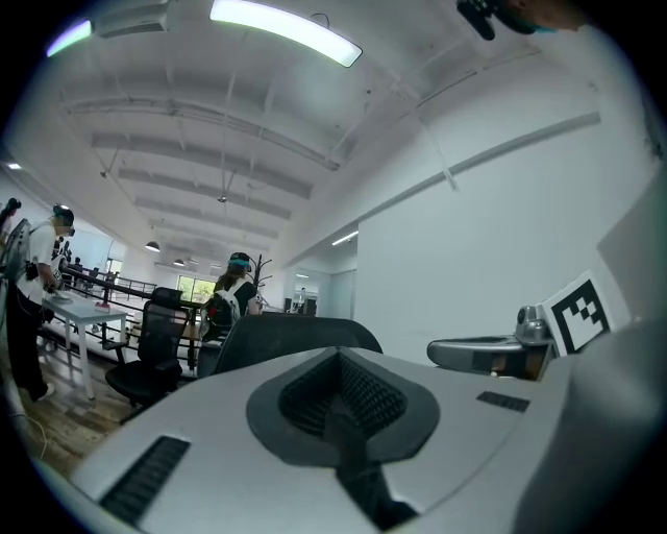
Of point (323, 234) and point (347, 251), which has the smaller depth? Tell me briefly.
From the camera's viewpoint, the closer of point (323, 234) and point (347, 251) is point (323, 234).

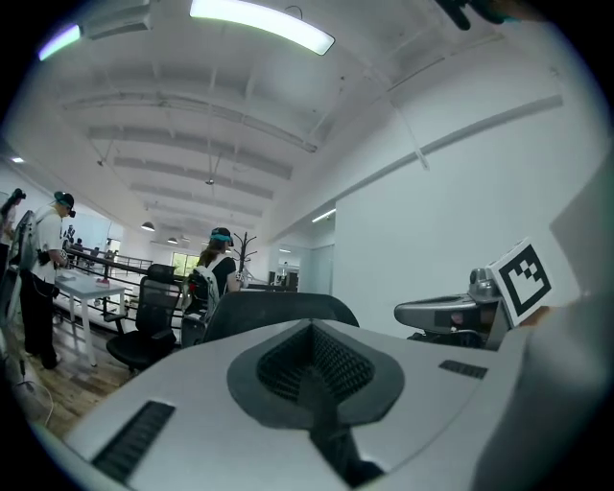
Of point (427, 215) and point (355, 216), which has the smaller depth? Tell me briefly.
From the camera's viewpoint, the closer of point (427, 215) and point (355, 216) is point (427, 215).

